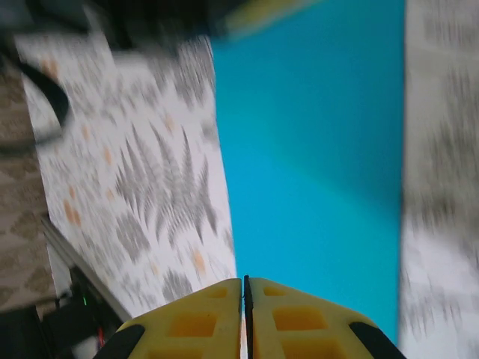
### Relative to the gripper, how far over to the left or right is the teal paper sheet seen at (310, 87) in cm? No need to be exact. Reply in plain English.
Roughly 3 cm right.

### The teal paper sheet — how far ahead of the fingertips along the approach axis in cm? No need to be exact. Reply in plain English.
6 cm in the pointing direction.

### To point directly at the teal paper sheet, which way does the arm need to shift in the wrist camera view, upward or downward? Reply in plain English.
Go up.

